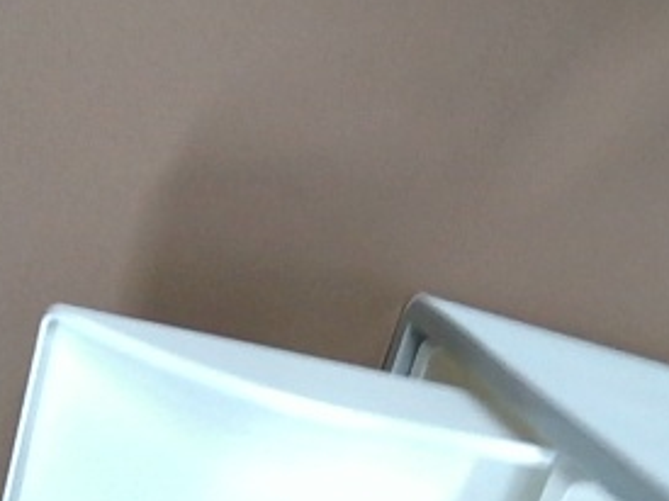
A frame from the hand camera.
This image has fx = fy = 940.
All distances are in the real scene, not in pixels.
The distance of the point at (616, 166) from the point at (319, 59) is about 140 millimetres.
The distance of the point at (558, 122) from the point at (531, 361) is about 119 millimetres.
The distance of the point at (164, 460) from the point at (130, 446) is about 13 millimetres.
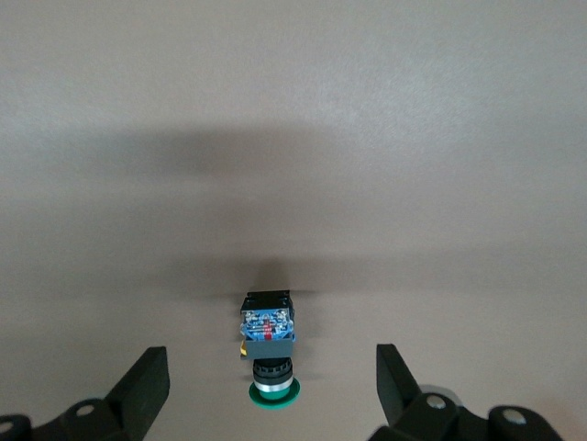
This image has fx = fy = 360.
The distance of the point at (359, 14) from the green-capped button at (269, 344) is about 222 millimetres.
The distance of the point at (188, 398) from the point at (171, 408) is about 18 millimetres.
The distance of the point at (234, 102) from the point at (365, 252) is about 136 millimetres.
